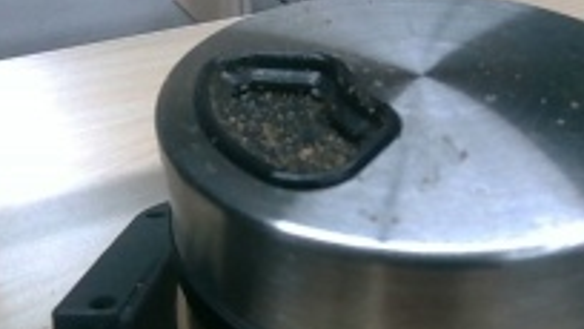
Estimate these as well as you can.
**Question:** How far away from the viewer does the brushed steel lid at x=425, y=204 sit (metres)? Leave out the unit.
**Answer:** 0.06

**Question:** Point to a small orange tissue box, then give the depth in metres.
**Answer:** no small orange tissue box in this image

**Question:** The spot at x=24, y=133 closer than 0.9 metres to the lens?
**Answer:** yes

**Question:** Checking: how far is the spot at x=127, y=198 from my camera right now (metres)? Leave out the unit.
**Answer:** 0.36

